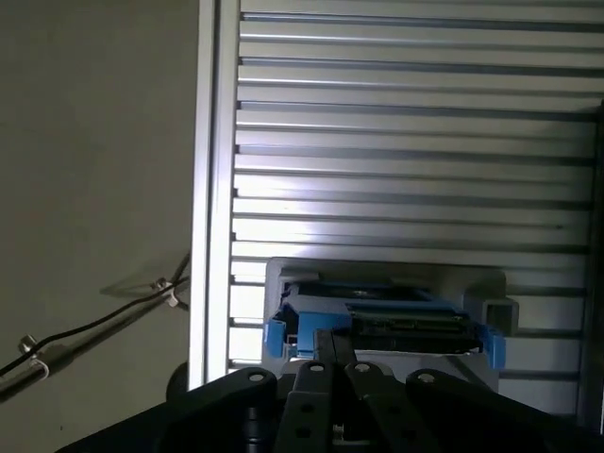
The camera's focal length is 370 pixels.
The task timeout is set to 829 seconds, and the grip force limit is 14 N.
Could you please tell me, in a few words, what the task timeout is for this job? 829 seconds
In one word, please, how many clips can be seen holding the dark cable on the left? Two
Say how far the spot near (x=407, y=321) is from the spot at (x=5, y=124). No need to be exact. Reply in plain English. Just about 58 in.
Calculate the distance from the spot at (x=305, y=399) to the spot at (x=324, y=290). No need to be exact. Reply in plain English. About 7 in, straight-line.
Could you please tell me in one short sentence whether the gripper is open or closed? The gripper looks closed.
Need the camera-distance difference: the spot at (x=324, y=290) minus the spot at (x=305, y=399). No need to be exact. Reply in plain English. The gap is 7 in.
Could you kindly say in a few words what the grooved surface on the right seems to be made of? Silvery metal, likely aluminium
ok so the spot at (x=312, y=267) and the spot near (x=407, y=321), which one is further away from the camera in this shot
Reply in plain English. The spot at (x=312, y=267) is more distant.
